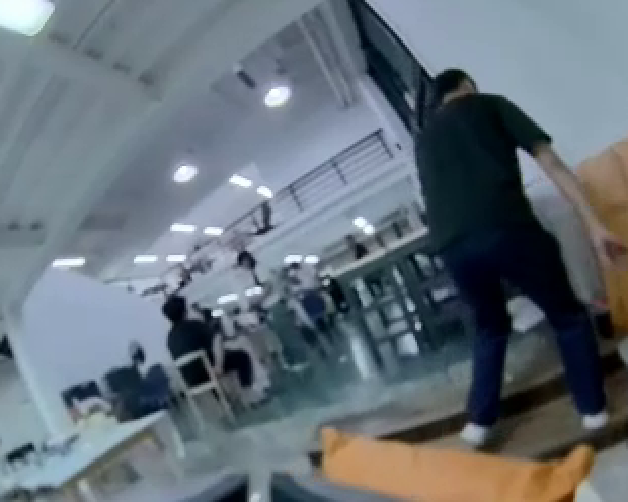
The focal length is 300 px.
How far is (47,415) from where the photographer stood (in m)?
2.450

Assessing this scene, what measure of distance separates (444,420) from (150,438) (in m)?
1.585

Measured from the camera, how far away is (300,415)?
1821 millimetres

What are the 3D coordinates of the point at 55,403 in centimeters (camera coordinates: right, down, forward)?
(-320.1, 176.9, 262.1)

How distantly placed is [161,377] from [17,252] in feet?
7.768

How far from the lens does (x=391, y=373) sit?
6.267 feet

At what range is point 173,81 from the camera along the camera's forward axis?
1923 mm

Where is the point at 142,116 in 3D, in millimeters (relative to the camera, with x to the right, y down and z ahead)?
(-1167, -1023, 1973)

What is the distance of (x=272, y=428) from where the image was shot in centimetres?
184.8

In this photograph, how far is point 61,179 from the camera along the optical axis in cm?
215.8

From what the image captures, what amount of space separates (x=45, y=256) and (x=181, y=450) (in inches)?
102.48

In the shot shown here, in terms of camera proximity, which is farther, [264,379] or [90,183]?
[264,379]

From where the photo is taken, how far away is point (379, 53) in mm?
5199

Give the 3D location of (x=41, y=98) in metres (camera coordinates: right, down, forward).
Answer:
(-1.644, -1.100, 1.468)

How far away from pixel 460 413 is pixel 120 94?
2.712 m

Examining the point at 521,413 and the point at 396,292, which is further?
the point at 396,292

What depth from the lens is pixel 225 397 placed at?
2.278 m

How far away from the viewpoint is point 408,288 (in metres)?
2.077

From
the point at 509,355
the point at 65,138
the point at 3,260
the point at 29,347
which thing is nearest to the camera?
the point at 509,355

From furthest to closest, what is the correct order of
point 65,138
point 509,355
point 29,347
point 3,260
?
point 29,347 → point 3,260 → point 65,138 → point 509,355

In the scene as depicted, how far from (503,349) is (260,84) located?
21.998 ft

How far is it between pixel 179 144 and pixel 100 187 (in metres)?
5.526
